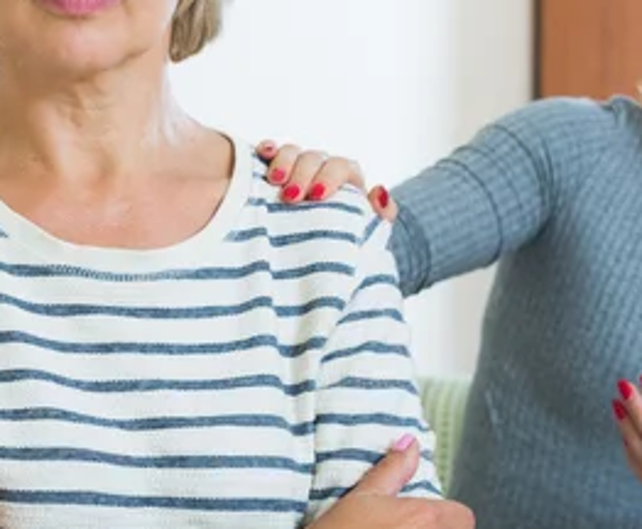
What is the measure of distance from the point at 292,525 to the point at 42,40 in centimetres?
36

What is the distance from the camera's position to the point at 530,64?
4.15 meters

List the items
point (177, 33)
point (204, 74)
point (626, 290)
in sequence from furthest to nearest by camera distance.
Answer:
point (204, 74), point (626, 290), point (177, 33)

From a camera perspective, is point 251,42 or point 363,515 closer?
point 363,515

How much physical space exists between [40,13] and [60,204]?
5.0 inches

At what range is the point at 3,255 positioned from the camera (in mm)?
1294

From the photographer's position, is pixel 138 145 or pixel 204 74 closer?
pixel 138 145

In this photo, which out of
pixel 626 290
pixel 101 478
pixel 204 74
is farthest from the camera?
pixel 204 74

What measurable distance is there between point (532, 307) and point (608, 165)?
6.4 inches

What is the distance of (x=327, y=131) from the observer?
3.38 m

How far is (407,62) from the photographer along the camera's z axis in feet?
12.0

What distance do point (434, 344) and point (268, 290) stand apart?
94.8 inches

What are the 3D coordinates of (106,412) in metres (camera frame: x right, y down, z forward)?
(-0.13, 0.09, 1.27)

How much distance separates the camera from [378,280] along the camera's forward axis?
1414mm

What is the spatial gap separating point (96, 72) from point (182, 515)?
0.30 m

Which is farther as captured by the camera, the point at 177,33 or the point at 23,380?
the point at 177,33

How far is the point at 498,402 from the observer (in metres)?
2.03

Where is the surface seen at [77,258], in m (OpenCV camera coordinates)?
(-0.16, 0.00, 1.30)

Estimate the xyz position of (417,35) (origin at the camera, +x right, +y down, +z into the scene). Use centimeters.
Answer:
(18, -42, 367)

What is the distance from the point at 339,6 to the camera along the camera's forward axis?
134 inches

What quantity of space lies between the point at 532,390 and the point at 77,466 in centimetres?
84

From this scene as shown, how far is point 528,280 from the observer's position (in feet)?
6.68

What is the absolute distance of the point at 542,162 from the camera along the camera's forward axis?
1.98 metres
